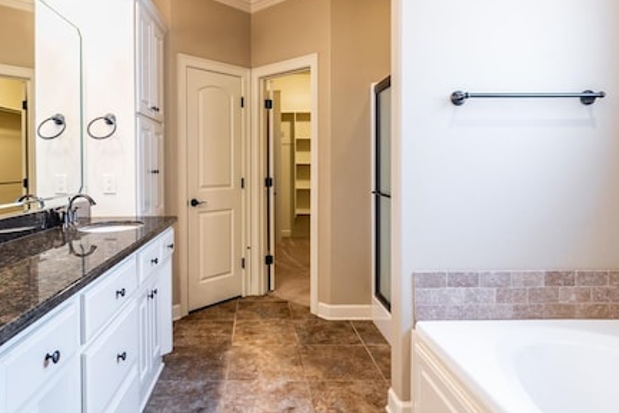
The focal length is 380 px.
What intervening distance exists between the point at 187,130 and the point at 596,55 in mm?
2427

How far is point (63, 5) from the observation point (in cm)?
182

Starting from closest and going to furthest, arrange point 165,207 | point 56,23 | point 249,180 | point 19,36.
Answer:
point 19,36
point 56,23
point 165,207
point 249,180

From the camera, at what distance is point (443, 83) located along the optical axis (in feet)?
5.61

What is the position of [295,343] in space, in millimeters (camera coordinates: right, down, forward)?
(-117, 882, 2572)

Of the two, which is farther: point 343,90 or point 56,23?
point 343,90

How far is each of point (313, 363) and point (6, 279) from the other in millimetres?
1767

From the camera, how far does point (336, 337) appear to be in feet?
8.86

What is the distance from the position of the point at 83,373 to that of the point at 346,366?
157 centimetres

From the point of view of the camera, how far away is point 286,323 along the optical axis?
286 centimetres

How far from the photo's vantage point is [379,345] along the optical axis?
2633 mm

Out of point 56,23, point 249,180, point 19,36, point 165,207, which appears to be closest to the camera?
point 19,36

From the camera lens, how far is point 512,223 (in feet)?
5.99

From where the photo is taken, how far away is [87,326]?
1.10m

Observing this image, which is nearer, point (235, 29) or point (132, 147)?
point (132, 147)

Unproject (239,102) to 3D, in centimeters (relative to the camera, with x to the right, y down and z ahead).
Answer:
(-62, -91, 315)

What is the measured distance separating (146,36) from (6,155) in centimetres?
118

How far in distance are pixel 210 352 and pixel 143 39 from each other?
78.4 inches

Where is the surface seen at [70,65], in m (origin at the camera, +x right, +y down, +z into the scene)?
(-1.32, -0.78, 1.86)

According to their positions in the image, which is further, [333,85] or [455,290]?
[333,85]

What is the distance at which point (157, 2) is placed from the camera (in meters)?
2.59

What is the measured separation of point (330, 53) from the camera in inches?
111

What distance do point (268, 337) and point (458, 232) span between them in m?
1.48
